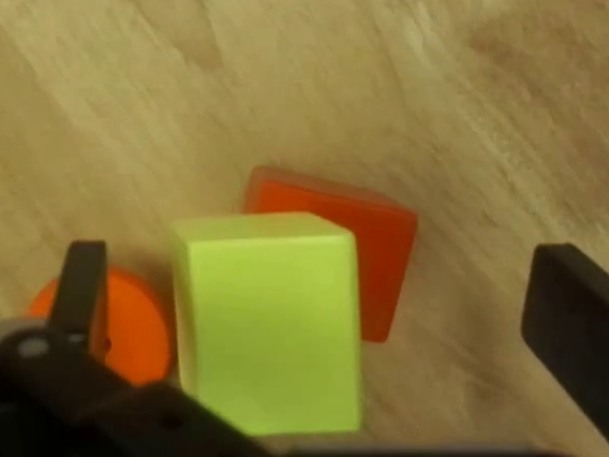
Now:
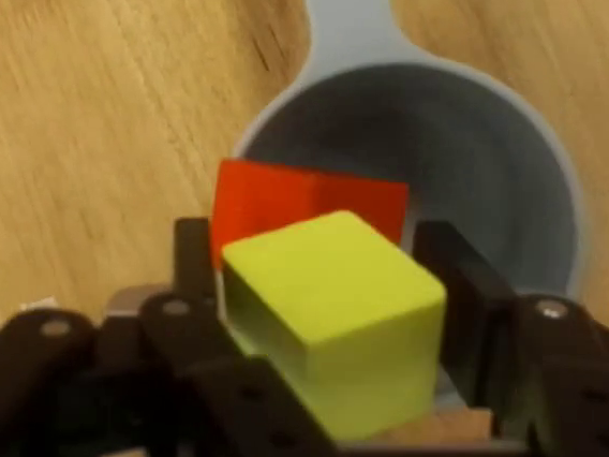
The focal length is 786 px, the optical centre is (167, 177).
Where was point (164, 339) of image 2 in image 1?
on the gripper
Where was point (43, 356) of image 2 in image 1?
on the gripper
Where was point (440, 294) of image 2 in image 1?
on the gripper
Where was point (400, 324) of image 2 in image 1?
moved
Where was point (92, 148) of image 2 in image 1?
out of view
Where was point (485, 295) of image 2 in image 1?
on the gripper
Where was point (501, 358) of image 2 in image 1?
on the gripper
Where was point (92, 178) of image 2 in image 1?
out of view
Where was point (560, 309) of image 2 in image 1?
on the gripper
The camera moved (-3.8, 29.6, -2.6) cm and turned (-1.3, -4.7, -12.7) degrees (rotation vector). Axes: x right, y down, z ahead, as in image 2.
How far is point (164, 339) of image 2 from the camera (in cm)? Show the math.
Same point in image 1: it moves with the camera, so can't triangulate
Depth by eye ~ 11.6 cm
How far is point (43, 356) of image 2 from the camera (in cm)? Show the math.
Same point in image 1: it moves with the camera, so can't triangulate
Depth by eye ~ 11.1 cm
